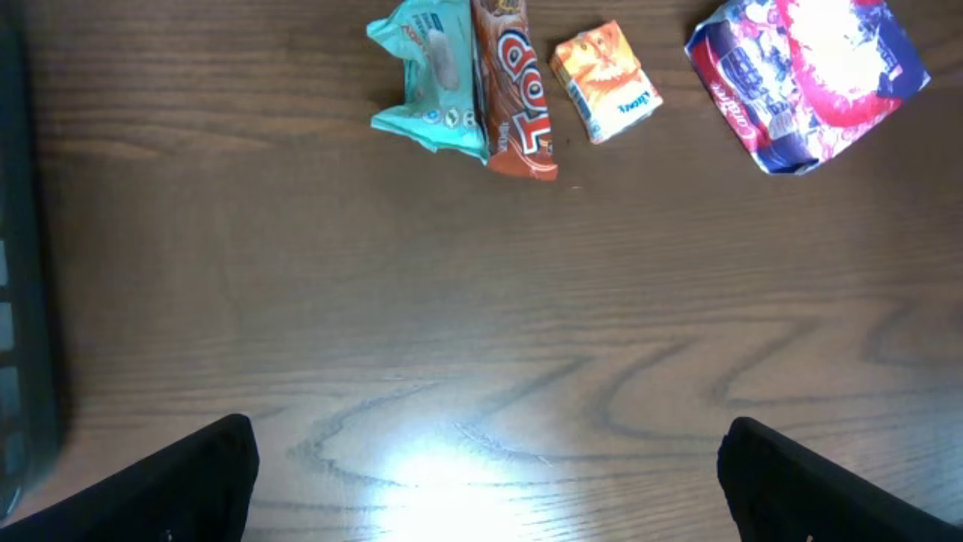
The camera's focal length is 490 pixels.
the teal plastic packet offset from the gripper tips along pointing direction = 28.2 cm
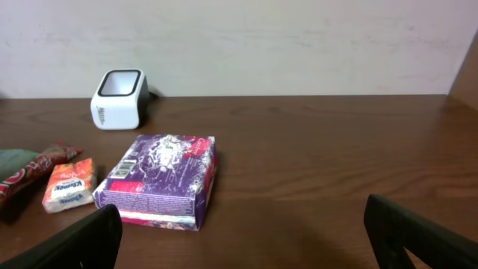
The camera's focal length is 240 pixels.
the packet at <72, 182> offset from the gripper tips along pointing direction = 17.5 cm
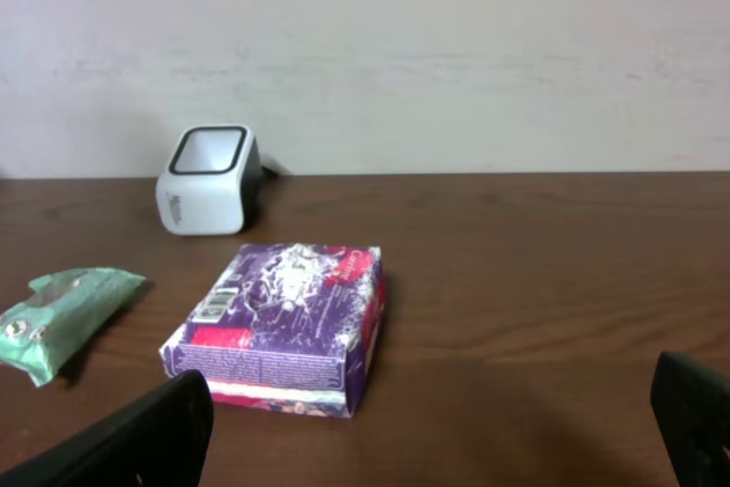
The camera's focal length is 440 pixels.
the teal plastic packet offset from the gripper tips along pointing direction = 16.4 cm
